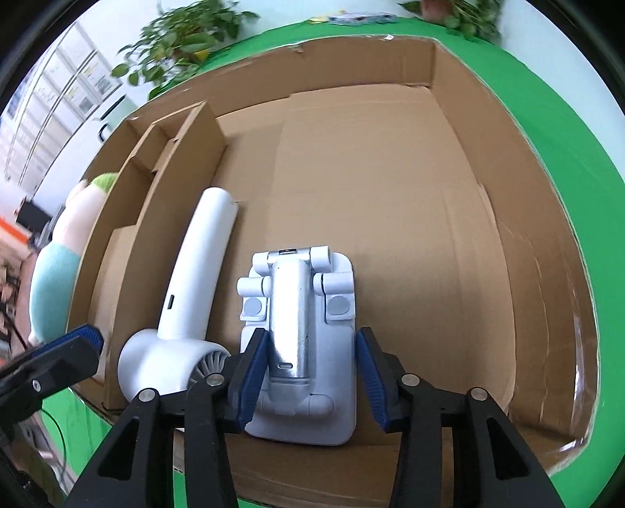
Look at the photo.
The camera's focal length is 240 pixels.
What is the direct line distance between point [399, 345] and point [328, 337]? I need it in meters. Roughly is fine. Answer: 0.04
I need the depth offset of point [514, 279] relative to point [238, 397], please. I need it in meters. Roughly is fine. Answer: 0.04
Distance of point [190, 205] from the lens? I need it in meters. Roughly is fine. Answer: 0.17
In this picture, how far from the camera is point [399, 345]? I need it in meters. Roughly is fine. Answer: 0.12
